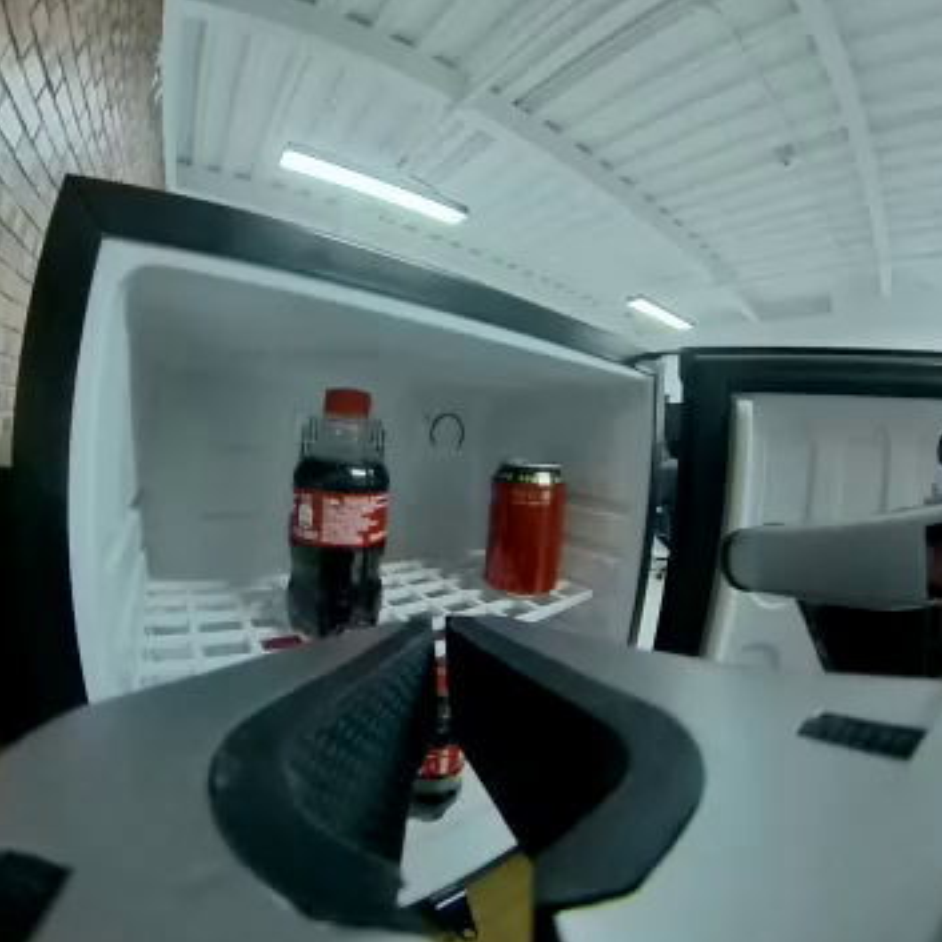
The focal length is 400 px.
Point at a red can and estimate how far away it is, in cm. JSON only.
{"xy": [524, 529], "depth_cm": 31.5}
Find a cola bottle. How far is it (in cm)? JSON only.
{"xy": [337, 511], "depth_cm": 22.2}
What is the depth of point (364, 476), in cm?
23.3
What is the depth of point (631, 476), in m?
0.322
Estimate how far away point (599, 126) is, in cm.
174.8
